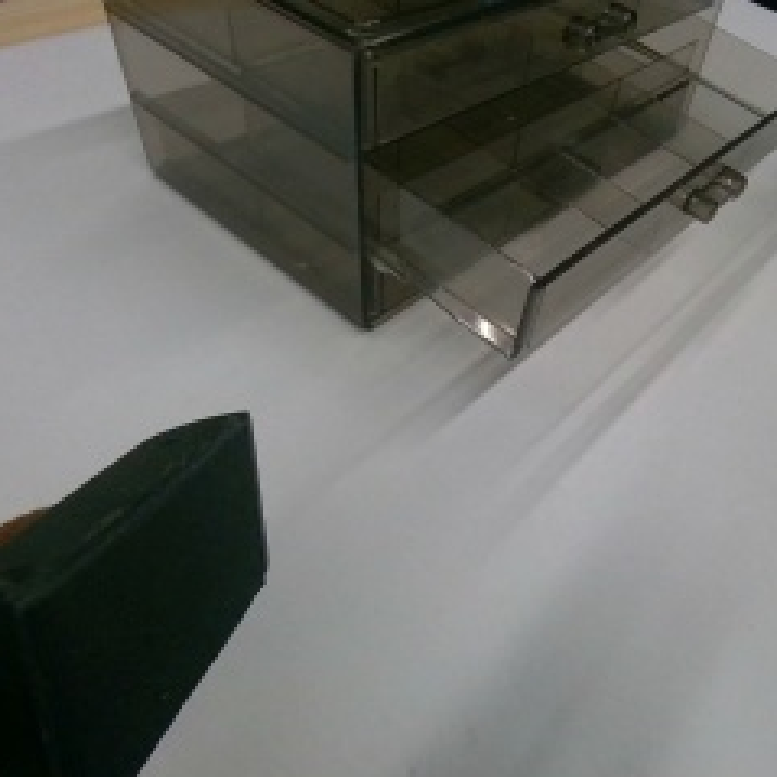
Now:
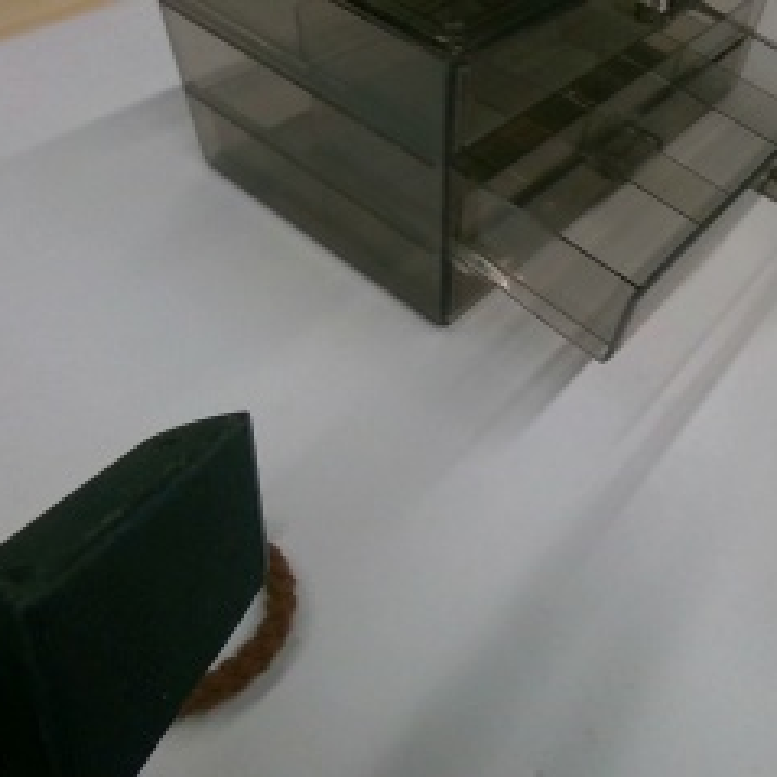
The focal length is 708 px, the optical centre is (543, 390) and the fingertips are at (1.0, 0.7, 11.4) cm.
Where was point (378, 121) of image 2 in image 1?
[301, 120]
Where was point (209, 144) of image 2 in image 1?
[155, 153]
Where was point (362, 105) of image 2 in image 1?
[287, 105]
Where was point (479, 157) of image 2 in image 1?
[399, 160]
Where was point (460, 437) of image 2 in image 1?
[369, 436]
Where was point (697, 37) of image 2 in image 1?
[634, 72]
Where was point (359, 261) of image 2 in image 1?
[291, 267]
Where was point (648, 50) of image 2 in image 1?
[582, 81]
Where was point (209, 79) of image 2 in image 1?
[158, 91]
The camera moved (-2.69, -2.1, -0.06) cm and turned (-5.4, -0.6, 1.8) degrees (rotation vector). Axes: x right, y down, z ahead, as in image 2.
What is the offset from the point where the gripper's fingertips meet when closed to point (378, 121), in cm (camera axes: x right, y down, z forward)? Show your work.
Same point in image 1: (301, 120)
Lens distortion: small
Corrected for the turn = (301, 120) rotated by (5.4, 0.6, -1.8) degrees = (290, 50)
Parallax in x = 290 - 378 = -88 px
Pixels from centre = 290 - 543 = -253 px
Depth = (focal length · move right - pixels from centre · move ahead) / parallax = (708 · (-2.69) - (-253) · (-0.06)) / (-88) = (-1904.52 - 15.18) / (-88) = -1919.7 / (-88) = 21.8 cm
Right of the camera = (x - centre x) · depth / focal length = (378 - 543) · 21.8 / 708 = -5.1 cm
Down from the camera = (y - centre y) · depth / focal length = (121 - 390) · 21.8 / 708 = -8.3 cm
Offset = (right, down, depth) - fingertips = (-5.1, -8.3, 21.8) - (1.0, 0.7, 11.4) = (-6.1, -9.0, 10.4) cm
Between the fingers? no
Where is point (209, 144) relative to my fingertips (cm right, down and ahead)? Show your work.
Same point in image 1: (155, 153)
Lens distortion: small
Corrected for the turn = (155, 153) rotated by (5.4, 0.6, -1.8) degrees = (142, 91)
Parallax in x = 142 - 209 = -67 px
Pixels from centre = 142 - 543 = -401 px
Depth = (focal length · move right - pixels from centre · move ahead) / parallax = (708 · (-2.69) - (-401) · (-0.06)) / (-67) = (-1904.52 - 24.06) / (-67) = -1928.58 / (-67) = 28.8 cm
Right of the camera ≈ -13.7 cm
Down from the camera ≈ -10.1 cm
Offset = (right, down, depth) - fingertips = (-13.7, -10.1, 28.8) - (1.0, 0.7, 11.4) = (-14.7, -10.8, 17.4) cm
Between the fingers? no
